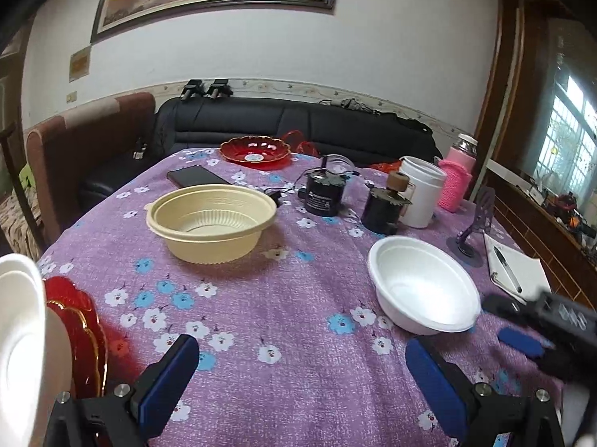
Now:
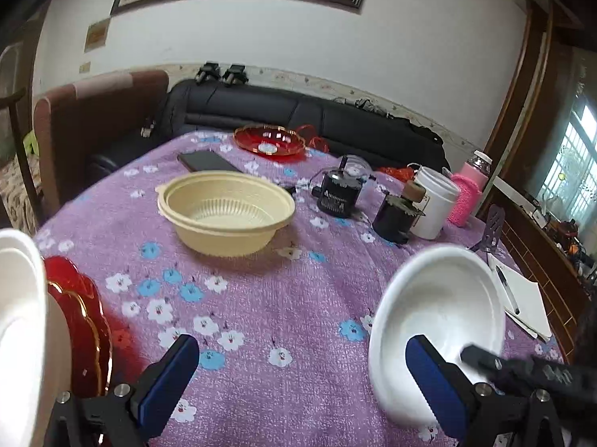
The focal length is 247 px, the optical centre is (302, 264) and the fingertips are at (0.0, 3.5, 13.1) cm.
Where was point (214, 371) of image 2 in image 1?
[206, 371]
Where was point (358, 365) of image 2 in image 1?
[349, 357]
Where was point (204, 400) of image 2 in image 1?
[197, 399]
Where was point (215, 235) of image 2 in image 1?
[200, 243]
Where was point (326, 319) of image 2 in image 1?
[314, 315]
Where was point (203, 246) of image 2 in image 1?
[191, 256]
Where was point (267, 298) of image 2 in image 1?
[255, 299]
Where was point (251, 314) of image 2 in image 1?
[240, 315]
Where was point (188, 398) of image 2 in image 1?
[183, 397]
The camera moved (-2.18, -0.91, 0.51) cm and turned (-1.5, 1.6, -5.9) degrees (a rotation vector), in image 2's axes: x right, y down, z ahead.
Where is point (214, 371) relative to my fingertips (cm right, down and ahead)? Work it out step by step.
Same point in image 1: (206, 371)
Lens distortion: too large to triangulate
Depth by eye ≈ 16.1 cm
Right of the camera ≈ -6.5 cm
Down from the camera ≈ 7.9 cm
Offset = (right, down, depth) - fingertips = (-6.5, 7.9, 16.1) - (0.0, 3.5, 13.1) = (-6.5, 4.4, 3.0) cm
Between the fingers? no
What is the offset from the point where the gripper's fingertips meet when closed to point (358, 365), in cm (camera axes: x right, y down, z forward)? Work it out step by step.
Same point in image 1: (349, 357)
Lens distortion: too large to triangulate
Depth by eye ≈ 19.3 cm
Right of the camera ≈ 4.8 cm
Down from the camera ≈ 8.6 cm
Offset = (right, down, depth) - fingertips = (4.8, 8.6, 19.3) - (0.0, 3.5, 13.1) = (4.8, 5.1, 6.2) cm
Between the fingers? no
